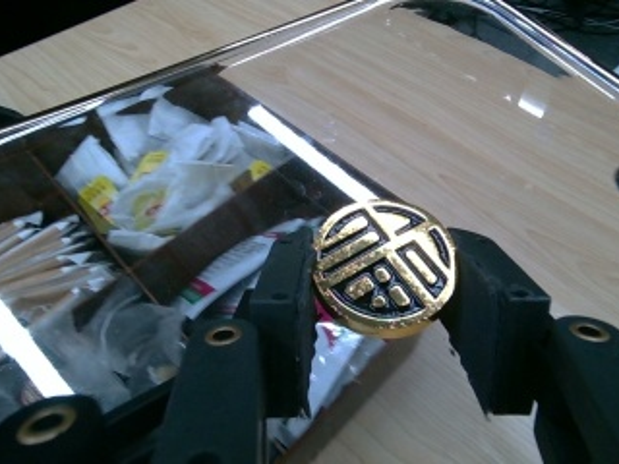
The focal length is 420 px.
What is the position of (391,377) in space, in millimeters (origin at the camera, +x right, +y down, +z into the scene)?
(47, 82, 234)

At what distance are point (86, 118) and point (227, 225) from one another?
0.426 feet

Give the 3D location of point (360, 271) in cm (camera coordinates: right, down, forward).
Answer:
(1.1, 0.9, 9.2)

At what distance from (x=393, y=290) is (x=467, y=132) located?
0.971ft

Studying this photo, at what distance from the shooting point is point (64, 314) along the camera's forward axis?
0.213 meters

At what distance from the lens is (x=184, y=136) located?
28.5 centimetres

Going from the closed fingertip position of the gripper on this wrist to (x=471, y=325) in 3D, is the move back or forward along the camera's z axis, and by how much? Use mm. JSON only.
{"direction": "back", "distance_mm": 30}

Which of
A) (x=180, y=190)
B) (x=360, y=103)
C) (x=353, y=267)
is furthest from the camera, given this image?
(x=360, y=103)

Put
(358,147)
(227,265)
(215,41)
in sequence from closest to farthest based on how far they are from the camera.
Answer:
(227,265) < (358,147) < (215,41)

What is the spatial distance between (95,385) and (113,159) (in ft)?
0.514

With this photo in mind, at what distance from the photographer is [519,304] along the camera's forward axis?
2.66 inches

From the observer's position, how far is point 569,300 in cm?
25.0

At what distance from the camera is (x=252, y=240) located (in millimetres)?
255

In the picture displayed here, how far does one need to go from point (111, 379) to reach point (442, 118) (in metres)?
0.306

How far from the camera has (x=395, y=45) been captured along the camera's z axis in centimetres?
42.3

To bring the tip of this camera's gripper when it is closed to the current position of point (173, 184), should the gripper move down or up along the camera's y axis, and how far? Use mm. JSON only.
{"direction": "up", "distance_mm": 35}

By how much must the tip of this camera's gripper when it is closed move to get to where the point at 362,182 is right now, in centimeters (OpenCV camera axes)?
(1.4, -3.5, 13.4)

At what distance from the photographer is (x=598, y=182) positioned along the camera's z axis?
0.991 feet

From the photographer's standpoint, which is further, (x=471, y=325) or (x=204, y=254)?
(x=204, y=254)

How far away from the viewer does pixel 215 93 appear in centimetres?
31.2

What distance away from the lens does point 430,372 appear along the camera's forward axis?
234 mm

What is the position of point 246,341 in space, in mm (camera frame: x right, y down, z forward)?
(-10, 17, 67)

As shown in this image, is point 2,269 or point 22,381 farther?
point 2,269

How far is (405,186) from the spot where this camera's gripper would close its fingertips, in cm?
21.4

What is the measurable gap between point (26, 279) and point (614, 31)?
196.0 centimetres

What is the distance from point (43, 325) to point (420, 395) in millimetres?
194

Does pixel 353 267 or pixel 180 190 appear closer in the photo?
pixel 353 267
